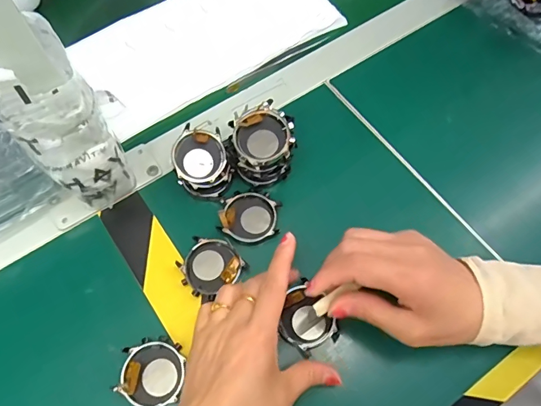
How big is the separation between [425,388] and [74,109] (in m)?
0.312

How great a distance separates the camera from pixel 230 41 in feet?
1.503

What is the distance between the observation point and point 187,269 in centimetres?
33.4

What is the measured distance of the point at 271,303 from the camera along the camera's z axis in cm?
27.2

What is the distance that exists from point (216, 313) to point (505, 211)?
1.462 feet

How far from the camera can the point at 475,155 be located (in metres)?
0.570

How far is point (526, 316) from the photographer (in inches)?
10.80

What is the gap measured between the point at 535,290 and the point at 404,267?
10.3cm

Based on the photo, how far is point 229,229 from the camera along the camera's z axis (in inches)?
13.71

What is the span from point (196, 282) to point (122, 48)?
0.877ft

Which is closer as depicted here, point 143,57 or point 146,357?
point 146,357

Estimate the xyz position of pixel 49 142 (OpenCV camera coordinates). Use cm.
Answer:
(-14.3, -3.9, 27.3)

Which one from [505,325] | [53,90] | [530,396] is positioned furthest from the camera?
[530,396]

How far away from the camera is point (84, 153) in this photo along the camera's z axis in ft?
0.981

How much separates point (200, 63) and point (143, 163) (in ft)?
0.436

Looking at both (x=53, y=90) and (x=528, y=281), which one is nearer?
(x=53, y=90)

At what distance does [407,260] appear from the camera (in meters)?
0.265

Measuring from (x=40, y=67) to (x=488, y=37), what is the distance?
0.464 meters

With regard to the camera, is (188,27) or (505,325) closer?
(505,325)

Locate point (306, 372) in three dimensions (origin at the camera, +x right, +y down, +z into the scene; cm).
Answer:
(2.4, 11.4, 28.4)

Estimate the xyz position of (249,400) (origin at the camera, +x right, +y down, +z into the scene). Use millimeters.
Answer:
(-12, 115, 247)

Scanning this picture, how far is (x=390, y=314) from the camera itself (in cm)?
27.4

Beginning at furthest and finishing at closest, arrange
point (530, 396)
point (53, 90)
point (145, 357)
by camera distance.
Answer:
point (530, 396), point (145, 357), point (53, 90)
